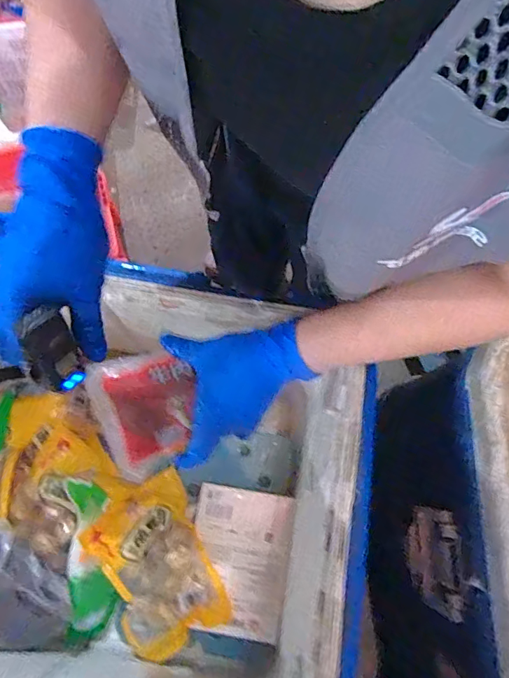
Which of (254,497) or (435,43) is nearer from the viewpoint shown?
(435,43)

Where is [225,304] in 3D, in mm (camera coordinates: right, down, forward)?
(-32, -37, 500)

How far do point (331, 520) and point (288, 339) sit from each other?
187mm

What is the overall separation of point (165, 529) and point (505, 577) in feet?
1.453

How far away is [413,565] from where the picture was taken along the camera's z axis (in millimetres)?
594

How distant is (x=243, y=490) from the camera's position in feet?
2.303

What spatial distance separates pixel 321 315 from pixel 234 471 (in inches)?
15.85

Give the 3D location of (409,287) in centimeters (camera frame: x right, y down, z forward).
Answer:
(12.4, -4.1, 36.6)

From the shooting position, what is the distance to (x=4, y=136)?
145.9 cm

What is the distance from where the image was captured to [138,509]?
69.5 cm

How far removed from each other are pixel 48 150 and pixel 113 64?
0.091m

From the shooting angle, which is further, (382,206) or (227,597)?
(227,597)

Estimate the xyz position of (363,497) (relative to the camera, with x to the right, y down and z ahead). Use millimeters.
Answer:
(107, 156, 449)

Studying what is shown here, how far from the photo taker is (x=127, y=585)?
65.9cm

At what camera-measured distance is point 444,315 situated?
35.4 centimetres

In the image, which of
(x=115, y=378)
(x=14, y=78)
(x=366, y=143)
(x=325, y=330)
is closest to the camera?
(x=366, y=143)

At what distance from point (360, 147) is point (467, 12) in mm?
68

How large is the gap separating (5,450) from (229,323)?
42.3cm

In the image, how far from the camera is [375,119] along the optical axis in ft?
0.627

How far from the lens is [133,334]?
21.66 inches

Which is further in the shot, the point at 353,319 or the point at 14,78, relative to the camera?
the point at 14,78

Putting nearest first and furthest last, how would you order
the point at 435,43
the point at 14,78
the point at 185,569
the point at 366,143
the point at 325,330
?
the point at 435,43
the point at 366,143
the point at 325,330
the point at 185,569
the point at 14,78

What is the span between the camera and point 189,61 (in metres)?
0.237
